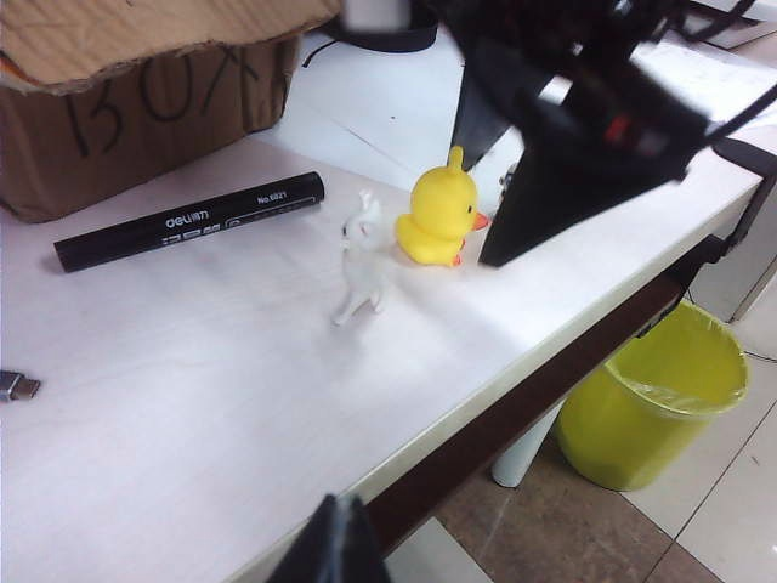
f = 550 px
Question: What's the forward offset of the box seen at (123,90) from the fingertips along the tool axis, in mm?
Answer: 229 mm

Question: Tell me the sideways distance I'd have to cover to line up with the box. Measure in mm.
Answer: 133 mm left

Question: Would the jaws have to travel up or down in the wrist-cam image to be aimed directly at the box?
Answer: up

